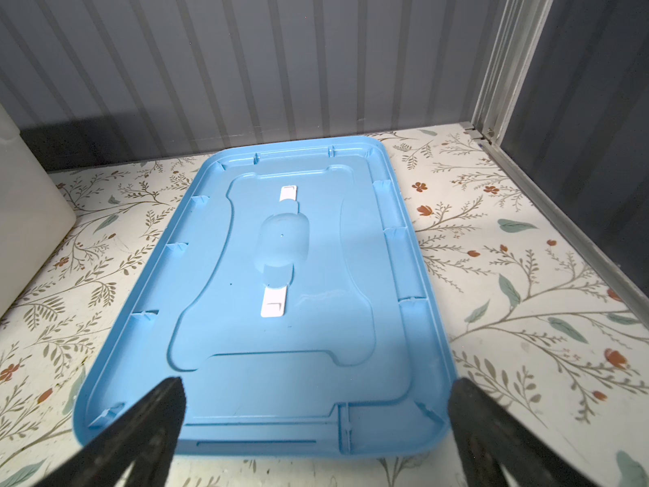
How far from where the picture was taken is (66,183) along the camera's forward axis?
1.305 ft

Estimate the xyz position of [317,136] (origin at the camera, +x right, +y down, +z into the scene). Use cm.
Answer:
(-1.2, -17.0, 45.9)

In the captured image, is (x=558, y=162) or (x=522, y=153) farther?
(x=522, y=153)

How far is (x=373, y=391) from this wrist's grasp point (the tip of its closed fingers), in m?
0.10

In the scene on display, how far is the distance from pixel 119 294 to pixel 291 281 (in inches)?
6.49

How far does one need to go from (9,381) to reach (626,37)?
588 mm

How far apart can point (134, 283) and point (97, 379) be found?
0.07 meters

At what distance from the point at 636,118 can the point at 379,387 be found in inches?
12.62

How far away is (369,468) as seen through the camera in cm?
15.6

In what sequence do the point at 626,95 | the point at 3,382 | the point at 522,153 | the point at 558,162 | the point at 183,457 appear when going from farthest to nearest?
the point at 522,153
the point at 558,162
the point at 626,95
the point at 3,382
the point at 183,457

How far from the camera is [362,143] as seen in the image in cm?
37.2

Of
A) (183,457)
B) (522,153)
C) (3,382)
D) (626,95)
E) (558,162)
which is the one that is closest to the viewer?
(183,457)

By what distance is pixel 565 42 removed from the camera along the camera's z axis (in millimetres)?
311

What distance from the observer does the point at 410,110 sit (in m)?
0.44

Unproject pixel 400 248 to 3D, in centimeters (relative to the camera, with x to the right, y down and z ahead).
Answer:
(6.9, 0.4, 25.1)

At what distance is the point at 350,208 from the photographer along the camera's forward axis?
0.29 m

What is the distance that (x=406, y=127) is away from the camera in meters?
0.46

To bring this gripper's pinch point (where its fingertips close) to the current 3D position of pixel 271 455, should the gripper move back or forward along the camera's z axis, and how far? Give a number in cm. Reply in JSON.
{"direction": "forward", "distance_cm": 5.7}

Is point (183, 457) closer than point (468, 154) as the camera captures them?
Yes

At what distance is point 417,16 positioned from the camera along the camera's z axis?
354 mm

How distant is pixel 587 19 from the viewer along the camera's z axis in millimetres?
284

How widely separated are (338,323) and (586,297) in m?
0.19

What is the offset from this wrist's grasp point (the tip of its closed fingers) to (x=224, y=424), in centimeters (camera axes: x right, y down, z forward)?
(-5.9, 5.8, 7.7)

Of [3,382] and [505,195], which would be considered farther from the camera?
[505,195]

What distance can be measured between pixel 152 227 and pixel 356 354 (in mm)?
268

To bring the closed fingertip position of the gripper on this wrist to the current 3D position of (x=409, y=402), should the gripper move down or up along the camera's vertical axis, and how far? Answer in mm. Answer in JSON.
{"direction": "down", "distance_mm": 43}

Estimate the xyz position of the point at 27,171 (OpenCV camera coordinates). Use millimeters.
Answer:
(-300, -68, 265)
